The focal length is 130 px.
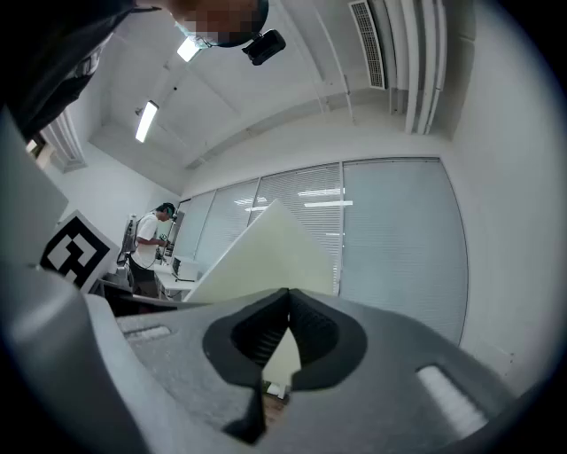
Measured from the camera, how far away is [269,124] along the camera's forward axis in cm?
236.0

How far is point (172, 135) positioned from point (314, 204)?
4102 mm

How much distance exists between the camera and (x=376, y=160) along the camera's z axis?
121.1 cm

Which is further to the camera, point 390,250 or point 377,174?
point 377,174

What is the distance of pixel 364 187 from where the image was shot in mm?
1178

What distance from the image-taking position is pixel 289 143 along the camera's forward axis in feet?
6.496

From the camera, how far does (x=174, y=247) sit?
266.7 cm

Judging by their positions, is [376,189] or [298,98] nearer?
[376,189]

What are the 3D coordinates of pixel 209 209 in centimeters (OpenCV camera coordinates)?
(-145.5, -24.5, 239.9)

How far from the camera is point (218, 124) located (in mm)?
2422

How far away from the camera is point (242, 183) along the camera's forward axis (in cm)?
215.8

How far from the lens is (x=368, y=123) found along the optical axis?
141.0 cm

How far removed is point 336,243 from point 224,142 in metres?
3.481

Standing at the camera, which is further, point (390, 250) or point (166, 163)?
point (166, 163)

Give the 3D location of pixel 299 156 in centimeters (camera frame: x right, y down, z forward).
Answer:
(20.4, -92.0, 175.4)

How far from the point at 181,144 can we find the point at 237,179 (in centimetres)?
257.1

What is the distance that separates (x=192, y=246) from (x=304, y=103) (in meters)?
3.304

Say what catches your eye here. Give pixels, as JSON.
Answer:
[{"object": "board", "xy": [266, 254]}]
